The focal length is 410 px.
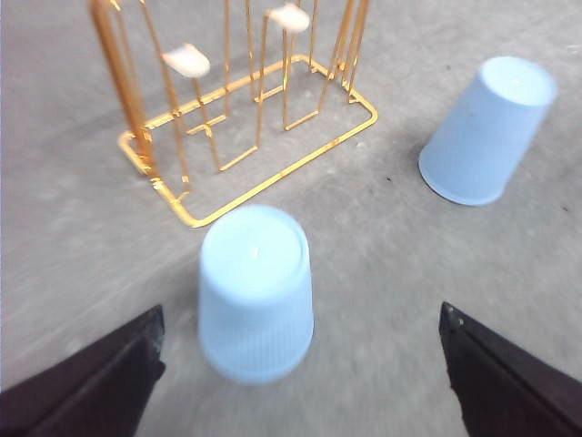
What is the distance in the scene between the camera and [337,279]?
1.097 feet

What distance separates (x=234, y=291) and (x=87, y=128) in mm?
287

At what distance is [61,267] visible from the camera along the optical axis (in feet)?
1.055

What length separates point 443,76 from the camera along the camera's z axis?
19.16 inches

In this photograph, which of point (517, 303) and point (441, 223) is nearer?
point (517, 303)

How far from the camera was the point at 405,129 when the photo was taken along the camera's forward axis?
17.09 inches

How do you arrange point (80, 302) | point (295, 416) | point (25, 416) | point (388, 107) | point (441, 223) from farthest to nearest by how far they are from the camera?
1. point (388, 107)
2. point (441, 223)
3. point (80, 302)
4. point (295, 416)
5. point (25, 416)

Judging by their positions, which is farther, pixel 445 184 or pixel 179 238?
pixel 445 184

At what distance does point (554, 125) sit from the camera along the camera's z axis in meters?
0.454

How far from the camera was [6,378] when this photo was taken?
0.901ft

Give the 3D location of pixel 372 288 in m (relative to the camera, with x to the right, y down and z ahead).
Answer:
(0.056, 0.056, 0.332)

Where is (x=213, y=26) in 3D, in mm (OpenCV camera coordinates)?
(-110, -234, 509)

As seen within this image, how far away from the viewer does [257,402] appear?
27.9 cm

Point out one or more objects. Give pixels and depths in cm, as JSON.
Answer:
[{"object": "rack", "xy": [246, 118], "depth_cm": 42.6}]

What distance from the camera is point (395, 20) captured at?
54.5 cm

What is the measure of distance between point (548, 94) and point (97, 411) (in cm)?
34.6

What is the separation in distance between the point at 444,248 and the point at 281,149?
17.8 centimetres

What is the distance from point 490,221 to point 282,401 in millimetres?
240
